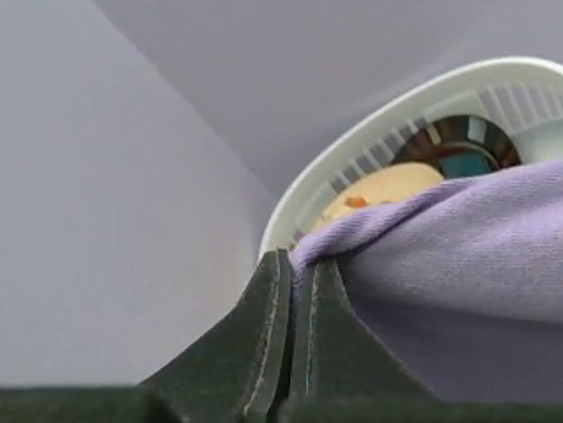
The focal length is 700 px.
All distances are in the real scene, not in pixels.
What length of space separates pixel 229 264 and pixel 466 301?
24.74 inches

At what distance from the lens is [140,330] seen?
57.5 centimetres

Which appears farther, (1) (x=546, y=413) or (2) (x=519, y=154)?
(2) (x=519, y=154)

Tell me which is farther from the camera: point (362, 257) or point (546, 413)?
point (362, 257)

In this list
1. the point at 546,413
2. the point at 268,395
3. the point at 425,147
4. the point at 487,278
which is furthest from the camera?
the point at 425,147

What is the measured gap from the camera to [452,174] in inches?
30.40

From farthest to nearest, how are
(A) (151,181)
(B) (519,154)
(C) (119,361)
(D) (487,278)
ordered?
(B) (519,154) > (A) (151,181) > (C) (119,361) > (D) (487,278)

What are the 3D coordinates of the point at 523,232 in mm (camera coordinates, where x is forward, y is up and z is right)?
(124, -4, 44)

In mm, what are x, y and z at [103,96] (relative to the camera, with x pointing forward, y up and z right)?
(691, 113, -174)

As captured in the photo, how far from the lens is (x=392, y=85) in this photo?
0.838 metres

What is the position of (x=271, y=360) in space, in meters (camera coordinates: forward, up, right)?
(0.090, -0.019, -0.001)

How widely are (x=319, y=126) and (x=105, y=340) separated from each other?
43.9 centimetres

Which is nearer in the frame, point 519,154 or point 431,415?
point 431,415

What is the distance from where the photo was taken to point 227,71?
827mm

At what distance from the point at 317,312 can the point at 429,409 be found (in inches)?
2.96

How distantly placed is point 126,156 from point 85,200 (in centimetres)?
9.8

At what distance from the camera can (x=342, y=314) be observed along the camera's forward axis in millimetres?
107

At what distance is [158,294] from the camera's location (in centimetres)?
61.9

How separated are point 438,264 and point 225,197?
69.7 cm

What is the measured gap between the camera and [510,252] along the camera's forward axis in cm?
12.4

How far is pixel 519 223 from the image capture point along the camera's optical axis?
4.96 inches

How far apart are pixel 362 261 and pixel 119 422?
10.5 cm

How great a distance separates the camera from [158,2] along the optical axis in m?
0.771
